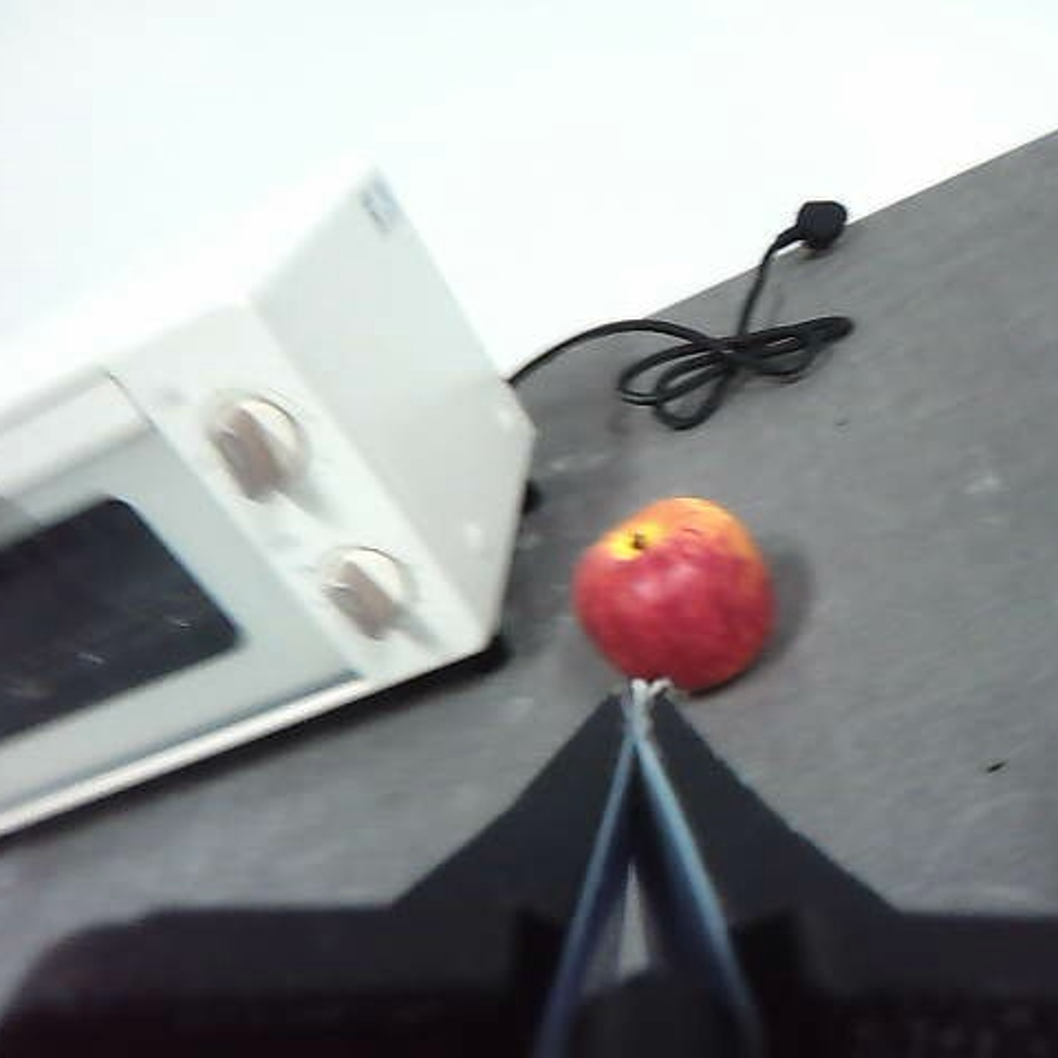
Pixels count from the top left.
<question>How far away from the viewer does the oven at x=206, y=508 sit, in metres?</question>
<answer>0.398 m.</answer>
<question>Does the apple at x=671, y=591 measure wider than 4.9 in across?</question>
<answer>No.</answer>
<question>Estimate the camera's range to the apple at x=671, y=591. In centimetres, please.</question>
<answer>36.4 cm.</answer>
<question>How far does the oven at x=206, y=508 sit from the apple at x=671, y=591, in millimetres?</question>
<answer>190 mm.</answer>
